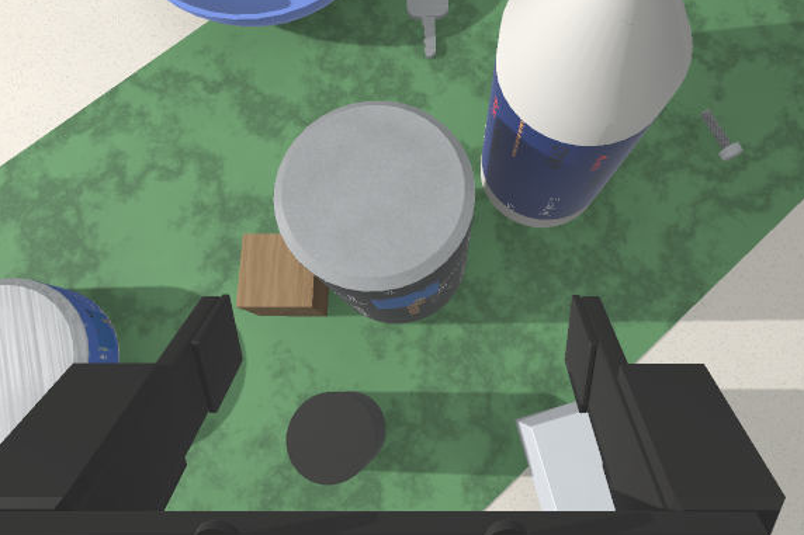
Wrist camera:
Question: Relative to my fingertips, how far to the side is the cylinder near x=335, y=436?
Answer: left by 3.8 cm

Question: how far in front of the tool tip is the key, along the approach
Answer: 27.0 cm

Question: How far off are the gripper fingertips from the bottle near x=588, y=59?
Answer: 10.6 cm

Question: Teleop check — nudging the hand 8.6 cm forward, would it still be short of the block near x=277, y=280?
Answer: yes

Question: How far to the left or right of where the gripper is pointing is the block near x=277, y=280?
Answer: left by 7.1 cm

